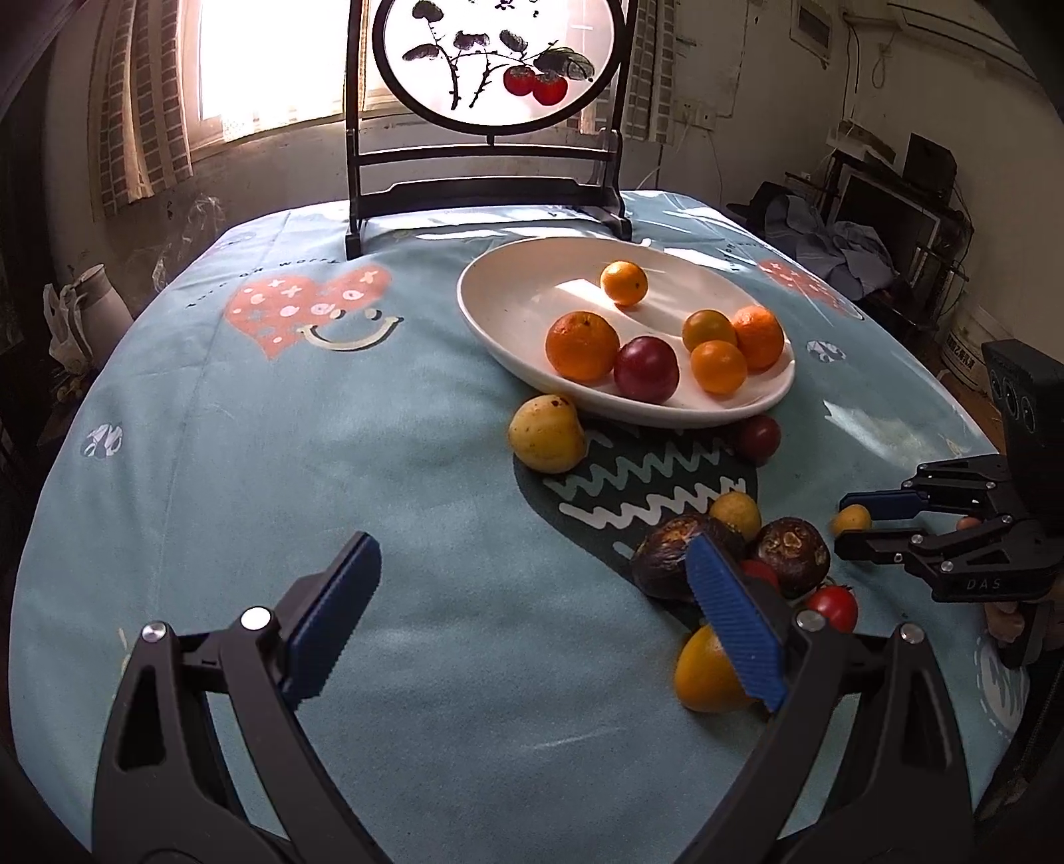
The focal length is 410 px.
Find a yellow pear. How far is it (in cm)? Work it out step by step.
Location: (547, 434)
Endpoints: (532, 398), (559, 474)
Span in the image = √((559 - 532)² + (474 - 398)²) = 81 px
Physical span ≈ 3.9 cm
Depth = focal length × physical span / span in the image = 410 × 3.9 / 81 = 19.7 cm
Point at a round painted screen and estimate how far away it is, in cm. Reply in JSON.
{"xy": [486, 133], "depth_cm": 41.3}
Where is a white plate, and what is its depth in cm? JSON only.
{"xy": [486, 306], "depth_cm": 29.0}
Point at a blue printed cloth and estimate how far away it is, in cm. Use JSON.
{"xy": [266, 432], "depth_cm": 19.9}
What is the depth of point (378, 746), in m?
0.104
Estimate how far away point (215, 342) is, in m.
0.245
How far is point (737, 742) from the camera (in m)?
0.109
